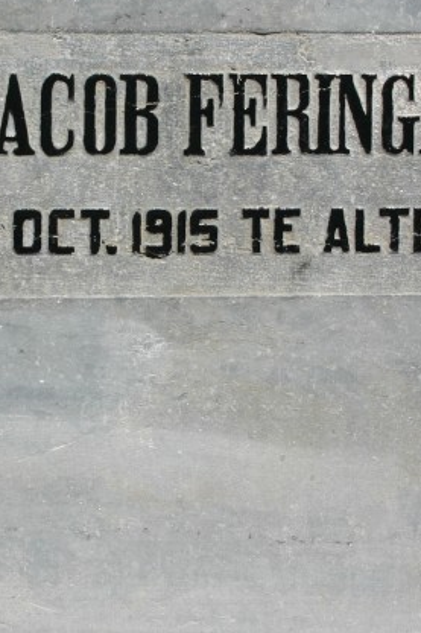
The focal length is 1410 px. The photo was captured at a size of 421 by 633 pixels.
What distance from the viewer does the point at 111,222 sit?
300 centimetres

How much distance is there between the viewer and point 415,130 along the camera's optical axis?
307 cm

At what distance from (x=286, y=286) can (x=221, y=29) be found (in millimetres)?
562

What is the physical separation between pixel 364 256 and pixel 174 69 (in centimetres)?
57

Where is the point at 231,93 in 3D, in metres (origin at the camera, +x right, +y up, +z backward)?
(0.04, 0.47, -3.02)

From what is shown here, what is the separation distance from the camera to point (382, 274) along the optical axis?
306 centimetres

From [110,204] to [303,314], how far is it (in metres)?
0.48

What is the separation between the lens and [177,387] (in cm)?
301

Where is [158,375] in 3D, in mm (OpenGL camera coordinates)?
(-111, -125, -3000)

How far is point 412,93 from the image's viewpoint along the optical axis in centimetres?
307

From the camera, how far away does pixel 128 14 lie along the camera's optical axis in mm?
2972

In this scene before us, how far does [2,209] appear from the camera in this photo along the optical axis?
9.75ft

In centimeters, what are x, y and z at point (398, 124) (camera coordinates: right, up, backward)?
(40, 41, -307)

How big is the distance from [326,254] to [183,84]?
1.56ft

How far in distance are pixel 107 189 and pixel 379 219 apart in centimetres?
59

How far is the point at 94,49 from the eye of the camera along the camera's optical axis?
297 centimetres

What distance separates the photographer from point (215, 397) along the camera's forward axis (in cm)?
301

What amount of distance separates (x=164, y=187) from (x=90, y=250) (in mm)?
208
